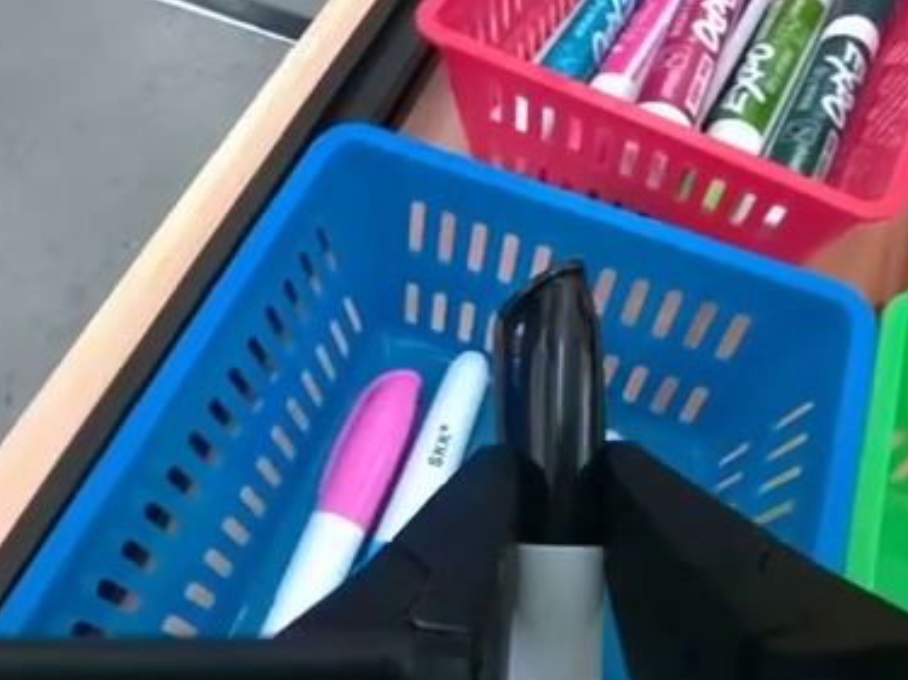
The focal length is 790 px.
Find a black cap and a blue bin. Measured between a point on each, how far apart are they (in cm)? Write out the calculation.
Black cap: pixel (548, 376), depth ≈ 10.2 cm
Blue bin: pixel (274, 364), depth ≈ 15.5 cm
Gap in the image plane ≈ 5.0 cm
Depth gap = 15.5 − 10.2 = 5.3 cm
Total distance = √(gap in the image plane² + depth gap²) = √(5.0² + 5.3²) = 7.3 cm
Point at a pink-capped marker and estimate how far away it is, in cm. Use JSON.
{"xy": [347, 485], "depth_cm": 16.7}
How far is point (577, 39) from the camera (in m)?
0.229
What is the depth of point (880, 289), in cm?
21.4
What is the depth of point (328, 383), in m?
0.177
